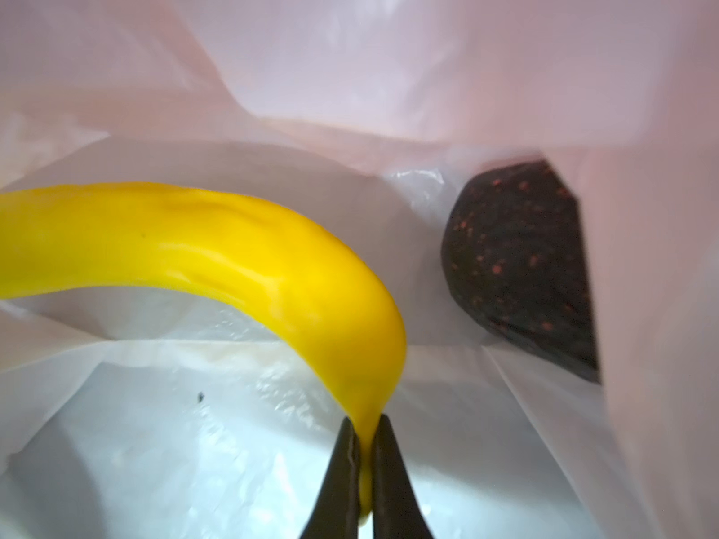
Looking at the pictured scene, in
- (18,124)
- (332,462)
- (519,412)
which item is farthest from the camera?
(18,124)

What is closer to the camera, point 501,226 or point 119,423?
point 501,226

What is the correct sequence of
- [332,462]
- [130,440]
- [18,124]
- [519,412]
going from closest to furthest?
[332,462] → [519,412] → [130,440] → [18,124]

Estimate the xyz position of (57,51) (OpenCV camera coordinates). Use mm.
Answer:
(-172, -116, 169)

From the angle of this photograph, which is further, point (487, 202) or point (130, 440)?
point (130, 440)

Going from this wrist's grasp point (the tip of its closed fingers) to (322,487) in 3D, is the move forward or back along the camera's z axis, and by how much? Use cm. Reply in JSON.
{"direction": "back", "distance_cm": 2.7}

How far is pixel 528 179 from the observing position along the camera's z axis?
0.268 feet

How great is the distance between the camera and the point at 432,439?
12.5 cm

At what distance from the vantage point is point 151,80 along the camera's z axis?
0.158 meters

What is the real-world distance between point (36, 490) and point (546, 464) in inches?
9.21

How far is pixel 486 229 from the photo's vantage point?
0.085m

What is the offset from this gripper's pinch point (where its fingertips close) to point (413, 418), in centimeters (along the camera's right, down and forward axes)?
(2.3, 0.9, 3.1)

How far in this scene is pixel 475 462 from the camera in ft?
0.399

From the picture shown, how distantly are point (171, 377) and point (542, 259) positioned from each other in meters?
0.158

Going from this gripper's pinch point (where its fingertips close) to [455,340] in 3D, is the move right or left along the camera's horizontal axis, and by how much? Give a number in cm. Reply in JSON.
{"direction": "right", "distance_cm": 4.0}

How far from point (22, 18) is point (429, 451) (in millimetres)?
312

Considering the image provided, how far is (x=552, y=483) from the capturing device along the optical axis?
0.383ft

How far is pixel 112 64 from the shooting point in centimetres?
16.2

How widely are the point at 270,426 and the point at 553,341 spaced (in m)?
0.116

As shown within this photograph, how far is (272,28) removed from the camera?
148 mm

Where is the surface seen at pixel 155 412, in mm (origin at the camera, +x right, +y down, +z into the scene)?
(-95, 62, 143)

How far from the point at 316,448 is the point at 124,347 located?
104 mm

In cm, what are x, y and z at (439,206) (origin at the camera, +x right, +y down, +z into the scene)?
(3.4, -2.5, 12.9)

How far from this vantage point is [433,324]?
12.7cm

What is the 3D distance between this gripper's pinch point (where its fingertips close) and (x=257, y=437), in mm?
63

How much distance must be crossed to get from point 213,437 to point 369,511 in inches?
3.51

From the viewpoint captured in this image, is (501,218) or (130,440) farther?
(130,440)
